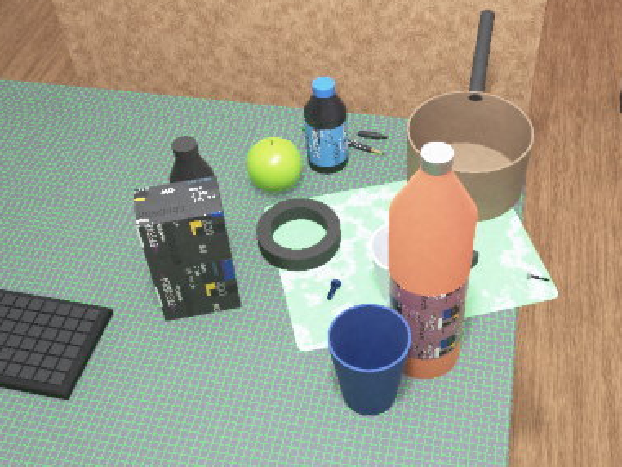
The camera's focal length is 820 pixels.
What's the depth to the pot at pixel (477, 136)? I need it in metres. Leave out the unit.
Answer:
1.208
Looking at this photo, what's the depth of the bottle at pixel (325, 128)? I need it in metres. Leave out the unit.
Answer:
1.136
Distance of pixel (90, 345) from the lens? I need it in metres. Leave out the unit.
Answer:
0.997
